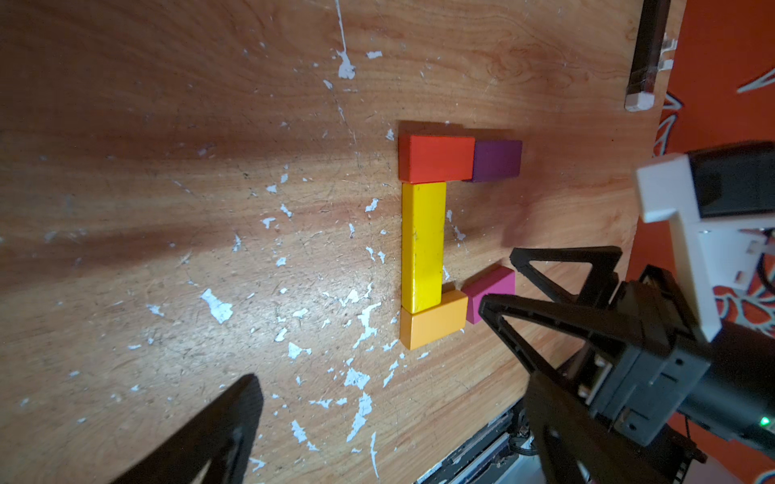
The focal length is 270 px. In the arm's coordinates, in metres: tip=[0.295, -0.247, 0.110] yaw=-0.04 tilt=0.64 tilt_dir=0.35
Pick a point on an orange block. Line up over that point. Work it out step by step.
Orange block: pixel (434, 158)
Where the gripper would land: (308, 291)
Gap right in the picture ≈ 0.086 m
Gap up in the picture ≈ 0.076 m
Picture right, in the arm's axes = (cos(yaw), sin(yaw)) = (cos(-0.04), sin(-0.04)) = (0.999, -0.040)
Picture up, in the arm's axes = (-sin(yaw), cos(yaw)) = (0.040, 0.999)
Move = gap right · picture right + gap up · picture up = 0.086 · (0.999, -0.040) + 0.076 · (0.040, 0.999) = (0.089, 0.072) m
New position = tip + move = (0.295, -0.247) + (0.089, 0.072) = (0.384, -0.175) m
Distance to move = √(0.089² + 0.072²) = 0.114 m
Lined up before moving (within 0.02 m)? 0.114 ≥ 0.02, so no
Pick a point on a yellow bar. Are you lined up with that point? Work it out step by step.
Yellow bar: pixel (424, 202)
Where the gripper would land: (308, 291)
Gap right in the picture ≈ 0.079 m
Gap up in the picture ≈ 0.047 m
Picture right, in the arm's axes = (cos(yaw), sin(yaw)) = (cos(-0.04), sin(-0.04)) = (0.999, -0.040)
Picture up, in the arm's axes = (-sin(yaw), cos(yaw)) = (0.040, 0.999)
Move = gap right · picture right + gap up · picture up = 0.079 · (0.999, -0.040) + 0.047 · (0.040, 0.999) = (0.081, 0.044) m
New position = tip + move = (0.295, -0.247) + (0.081, 0.044) = (0.376, -0.203) m
Distance to move = √(0.081² + 0.044²) = 0.092 m
Lined up (within 0.02 m)? 0.092 ≥ 0.02, so no
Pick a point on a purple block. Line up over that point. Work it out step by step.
Purple block: pixel (496, 155)
Where the gripper would land: (308, 291)
Gap right in the picture ≈ 0.150 m
Gap up in the picture ≈ 0.078 m
Picture right, in the arm's axes = (cos(yaw), sin(yaw)) = (cos(-0.04), sin(-0.04)) = (0.999, -0.040)
Picture up, in the arm's axes = (-sin(yaw), cos(yaw)) = (0.040, 0.999)
Move = gap right · picture right + gap up · picture up = 0.150 · (0.999, -0.040) + 0.078 · (0.040, 0.999) = (0.153, 0.072) m
New position = tip + move = (0.295, -0.247) + (0.153, 0.072) = (0.448, -0.175) m
Distance to move = √(0.153² + 0.072²) = 0.169 m
Lined up before moving (within 0.02 m)? 0.169 ≥ 0.02, so no
